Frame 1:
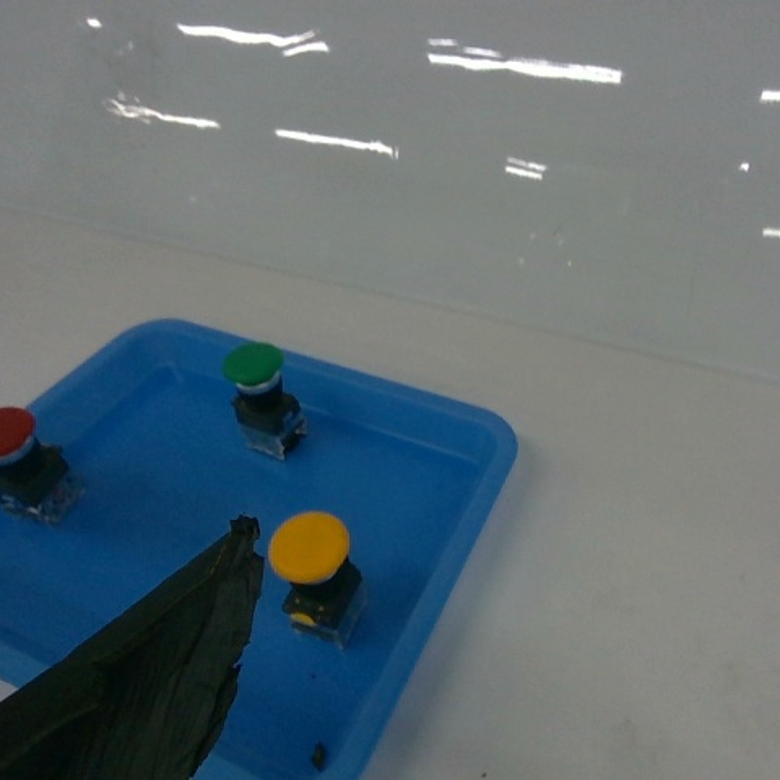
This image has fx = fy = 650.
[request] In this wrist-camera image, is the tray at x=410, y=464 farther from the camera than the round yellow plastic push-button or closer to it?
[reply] farther
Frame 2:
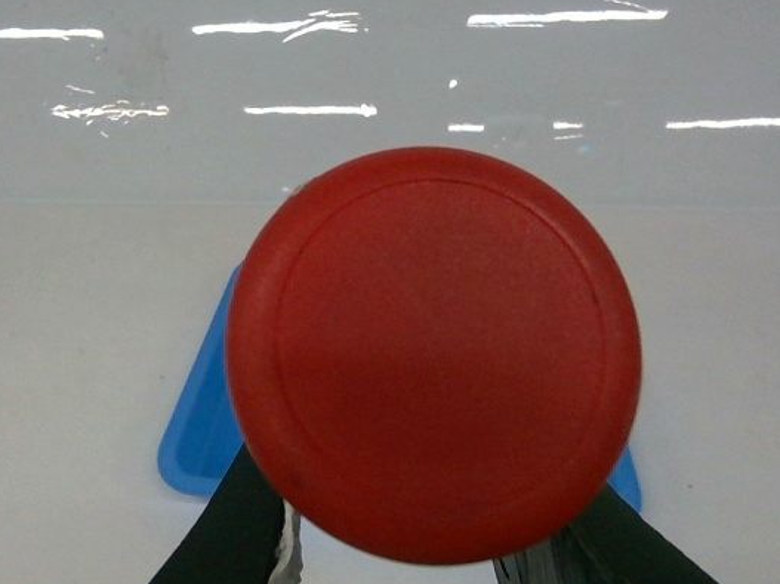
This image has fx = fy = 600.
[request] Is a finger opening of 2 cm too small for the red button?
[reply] yes
